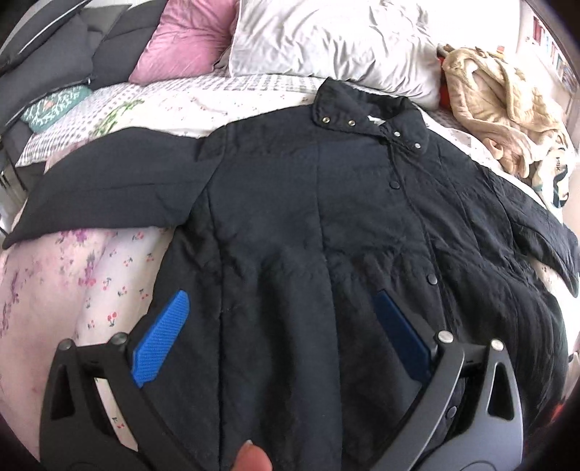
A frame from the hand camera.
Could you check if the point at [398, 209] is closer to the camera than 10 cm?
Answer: Nope.
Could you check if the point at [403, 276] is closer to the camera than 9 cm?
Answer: Nope.
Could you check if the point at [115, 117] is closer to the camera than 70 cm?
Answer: Yep.
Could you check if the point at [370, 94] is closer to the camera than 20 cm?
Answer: Nope.
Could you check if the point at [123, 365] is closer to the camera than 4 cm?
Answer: Nope.
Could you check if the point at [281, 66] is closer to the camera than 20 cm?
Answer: Nope.
